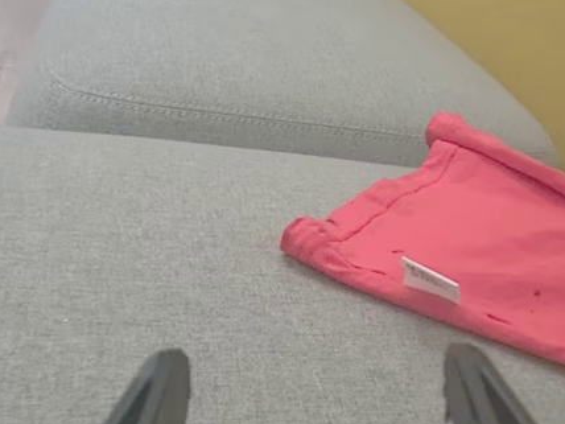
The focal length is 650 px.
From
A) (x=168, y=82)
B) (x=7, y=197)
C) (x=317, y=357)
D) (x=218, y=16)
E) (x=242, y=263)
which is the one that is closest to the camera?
(x=317, y=357)

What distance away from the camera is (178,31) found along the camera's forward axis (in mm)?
668

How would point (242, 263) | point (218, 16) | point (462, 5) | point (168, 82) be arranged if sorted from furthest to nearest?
point (462, 5), point (218, 16), point (168, 82), point (242, 263)

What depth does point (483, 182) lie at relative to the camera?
1.404ft

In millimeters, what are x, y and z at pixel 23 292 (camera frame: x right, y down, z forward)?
(-100, 31, 252)

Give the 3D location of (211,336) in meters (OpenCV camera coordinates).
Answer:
(-0.027, 0.048, 0.246)

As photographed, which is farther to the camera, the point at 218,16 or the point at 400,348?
the point at 218,16

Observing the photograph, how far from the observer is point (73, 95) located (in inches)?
22.64

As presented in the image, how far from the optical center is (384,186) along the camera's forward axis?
0.374 meters

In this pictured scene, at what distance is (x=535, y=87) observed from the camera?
0.825 meters

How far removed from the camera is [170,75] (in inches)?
23.55

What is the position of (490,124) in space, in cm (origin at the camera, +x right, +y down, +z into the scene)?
(21.2, -8.8, 66.7)

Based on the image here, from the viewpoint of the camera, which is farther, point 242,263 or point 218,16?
point 218,16

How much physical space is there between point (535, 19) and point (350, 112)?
14.92 inches

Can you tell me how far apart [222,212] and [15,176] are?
106 millimetres

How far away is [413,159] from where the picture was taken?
2.086 feet

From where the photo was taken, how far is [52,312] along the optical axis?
9.62 inches

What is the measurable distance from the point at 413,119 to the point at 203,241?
0.387 m

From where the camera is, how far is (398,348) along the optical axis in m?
0.257

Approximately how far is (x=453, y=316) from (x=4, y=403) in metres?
0.178

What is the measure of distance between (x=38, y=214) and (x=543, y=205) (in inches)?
11.80

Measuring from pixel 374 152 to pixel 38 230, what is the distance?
1.271 ft

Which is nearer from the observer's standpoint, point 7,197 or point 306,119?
point 7,197
